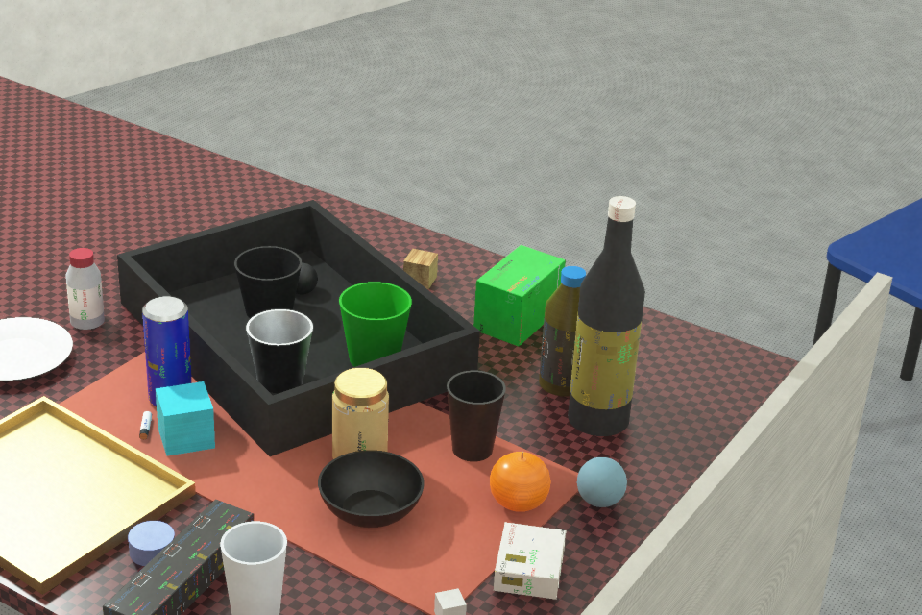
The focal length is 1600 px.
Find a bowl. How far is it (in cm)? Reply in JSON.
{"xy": [371, 487], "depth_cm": 182.6}
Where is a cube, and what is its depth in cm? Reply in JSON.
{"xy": [185, 418], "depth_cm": 185.0}
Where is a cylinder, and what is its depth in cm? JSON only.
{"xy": [148, 540], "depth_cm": 171.0}
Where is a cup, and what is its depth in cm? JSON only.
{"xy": [268, 279], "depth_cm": 206.6}
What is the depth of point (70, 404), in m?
1.947
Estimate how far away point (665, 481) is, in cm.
187.4
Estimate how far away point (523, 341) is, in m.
2.114
